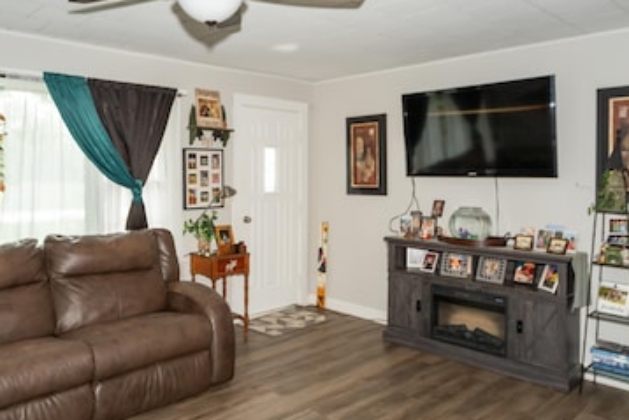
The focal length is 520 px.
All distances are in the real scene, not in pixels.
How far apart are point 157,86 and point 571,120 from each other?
3254 mm

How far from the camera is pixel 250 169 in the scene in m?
5.13

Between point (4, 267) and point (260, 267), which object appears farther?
point (260, 267)

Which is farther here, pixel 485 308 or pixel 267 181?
pixel 267 181

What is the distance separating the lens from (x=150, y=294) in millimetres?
3631

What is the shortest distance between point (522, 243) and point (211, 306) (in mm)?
2369

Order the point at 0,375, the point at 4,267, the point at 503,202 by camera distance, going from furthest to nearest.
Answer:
the point at 503,202 > the point at 4,267 > the point at 0,375

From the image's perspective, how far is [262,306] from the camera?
5342 mm

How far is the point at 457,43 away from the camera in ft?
13.5

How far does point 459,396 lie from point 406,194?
2.00 meters

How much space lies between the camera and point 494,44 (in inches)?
166

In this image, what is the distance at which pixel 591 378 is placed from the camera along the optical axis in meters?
4.08

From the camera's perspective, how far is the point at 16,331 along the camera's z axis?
2.95 metres

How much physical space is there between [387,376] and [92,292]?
2166 mm

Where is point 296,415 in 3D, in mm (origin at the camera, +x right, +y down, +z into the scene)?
(-130, 1244, 3235)

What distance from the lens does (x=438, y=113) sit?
4599mm

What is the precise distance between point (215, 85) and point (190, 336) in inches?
96.6

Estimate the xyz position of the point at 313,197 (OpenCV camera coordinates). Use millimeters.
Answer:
(-37, -143, 5821)

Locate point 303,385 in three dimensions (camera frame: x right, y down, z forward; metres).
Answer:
(-0.10, 1.21, 3.68)

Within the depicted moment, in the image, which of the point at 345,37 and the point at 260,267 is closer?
the point at 345,37

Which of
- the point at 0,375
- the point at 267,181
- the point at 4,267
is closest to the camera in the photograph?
the point at 0,375

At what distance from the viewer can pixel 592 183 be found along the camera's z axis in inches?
161

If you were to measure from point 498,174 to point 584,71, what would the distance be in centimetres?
95
